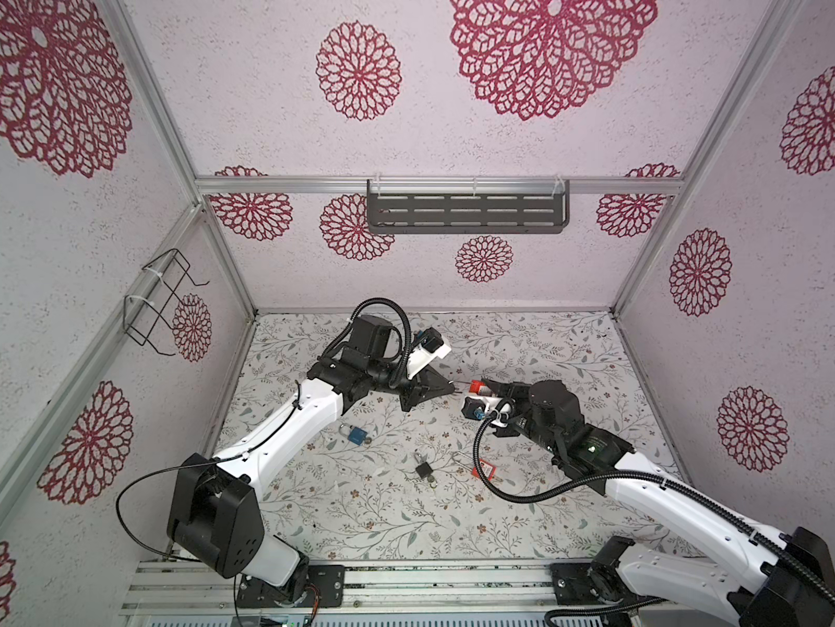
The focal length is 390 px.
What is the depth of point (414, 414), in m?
1.006
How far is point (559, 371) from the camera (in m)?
1.097
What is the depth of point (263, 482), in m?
0.460
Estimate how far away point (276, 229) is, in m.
1.050
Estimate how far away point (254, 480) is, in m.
0.443
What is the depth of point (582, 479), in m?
0.552
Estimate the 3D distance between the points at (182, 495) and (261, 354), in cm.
72.8
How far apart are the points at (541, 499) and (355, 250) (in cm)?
82.5
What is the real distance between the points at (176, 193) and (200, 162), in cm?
9.0
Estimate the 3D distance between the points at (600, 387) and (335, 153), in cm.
90.3
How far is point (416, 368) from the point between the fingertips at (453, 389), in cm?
10.6
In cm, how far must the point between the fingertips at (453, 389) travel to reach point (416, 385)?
10.9
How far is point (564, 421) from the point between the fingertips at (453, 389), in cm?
23.1
